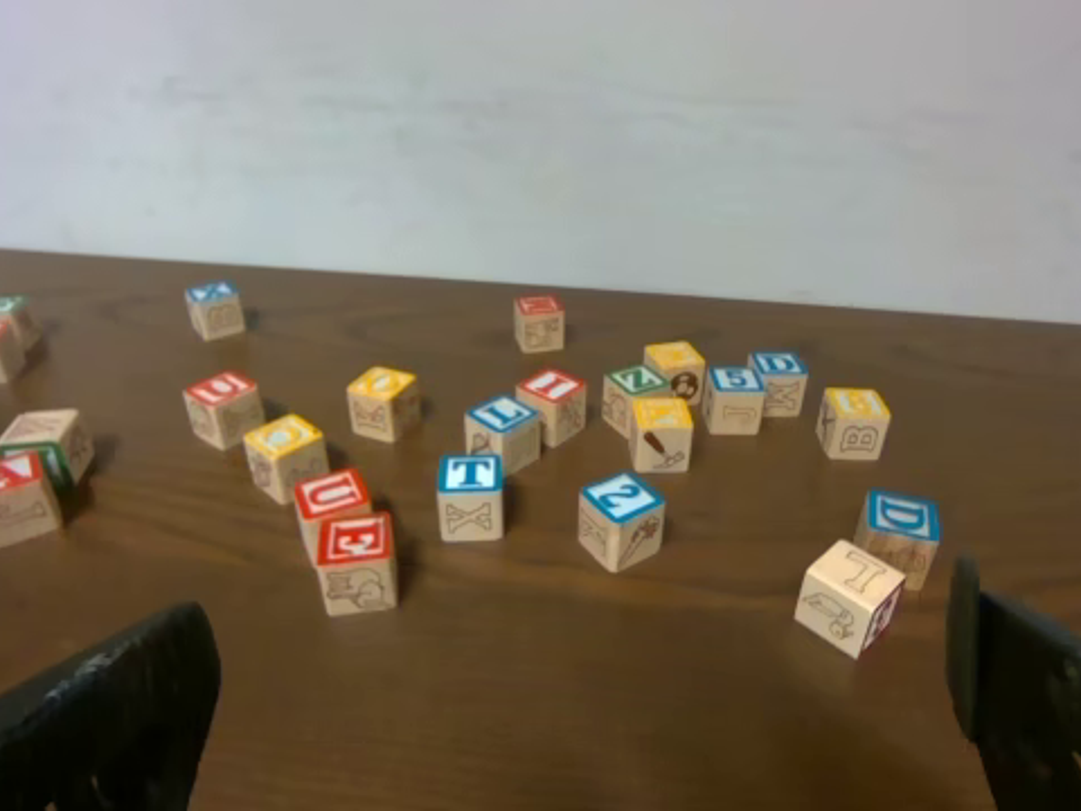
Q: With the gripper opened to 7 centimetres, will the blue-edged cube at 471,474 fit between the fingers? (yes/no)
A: Yes.
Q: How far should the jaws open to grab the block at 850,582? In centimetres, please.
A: ~4.0 centimetres.
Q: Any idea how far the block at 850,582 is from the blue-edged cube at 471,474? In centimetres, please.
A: ~17.4 centimetres.
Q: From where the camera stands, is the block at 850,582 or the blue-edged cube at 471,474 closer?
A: The block.
